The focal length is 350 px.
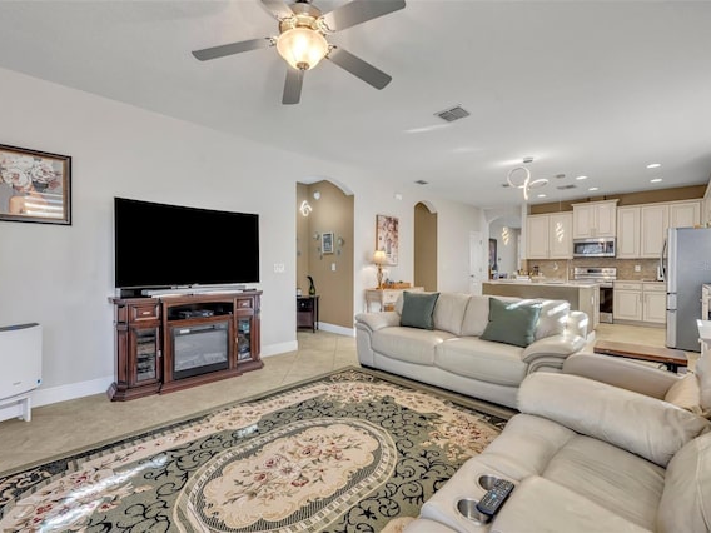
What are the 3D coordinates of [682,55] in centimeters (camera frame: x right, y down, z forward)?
(239, -154, 262)

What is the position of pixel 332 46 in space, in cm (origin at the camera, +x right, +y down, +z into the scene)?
(-15, -134, 210)

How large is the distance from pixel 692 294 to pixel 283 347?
17.9 feet

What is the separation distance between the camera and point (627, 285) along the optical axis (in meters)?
7.18

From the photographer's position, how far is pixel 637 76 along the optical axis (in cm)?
292

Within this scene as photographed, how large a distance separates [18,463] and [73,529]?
926mm

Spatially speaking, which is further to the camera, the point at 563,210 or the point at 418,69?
the point at 563,210

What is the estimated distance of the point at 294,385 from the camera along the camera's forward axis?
11.0 feet

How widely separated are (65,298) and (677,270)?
7.16 meters

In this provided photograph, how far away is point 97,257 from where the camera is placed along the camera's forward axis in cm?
313

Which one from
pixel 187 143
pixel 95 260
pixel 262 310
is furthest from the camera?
pixel 262 310

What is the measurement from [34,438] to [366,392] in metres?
2.49

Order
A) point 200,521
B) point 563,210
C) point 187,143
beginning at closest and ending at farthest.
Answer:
1. point 200,521
2. point 187,143
3. point 563,210

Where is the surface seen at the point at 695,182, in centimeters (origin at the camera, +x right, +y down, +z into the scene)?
(631, -157, 668)

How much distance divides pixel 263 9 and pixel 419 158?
3.31 meters

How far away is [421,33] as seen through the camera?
2314 mm

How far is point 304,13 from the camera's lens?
193cm

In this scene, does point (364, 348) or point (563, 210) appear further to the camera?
point (563, 210)

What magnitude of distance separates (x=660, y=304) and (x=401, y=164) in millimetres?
5765

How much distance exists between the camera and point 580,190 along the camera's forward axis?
7.33 m

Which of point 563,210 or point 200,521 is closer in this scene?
point 200,521

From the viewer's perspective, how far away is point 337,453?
2.17 m

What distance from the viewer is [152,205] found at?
325cm
